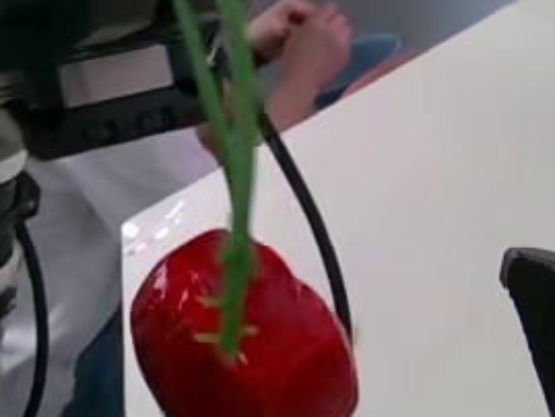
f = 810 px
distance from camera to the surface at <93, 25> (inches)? 3.3 inches
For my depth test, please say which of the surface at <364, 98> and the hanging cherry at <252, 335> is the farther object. The surface at <364, 98>
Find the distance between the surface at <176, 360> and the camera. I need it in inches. 3.7 inches
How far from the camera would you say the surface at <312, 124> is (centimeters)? 71.6 centimeters
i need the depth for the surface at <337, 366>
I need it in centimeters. 10.0 centimeters
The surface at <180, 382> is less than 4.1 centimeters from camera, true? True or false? False
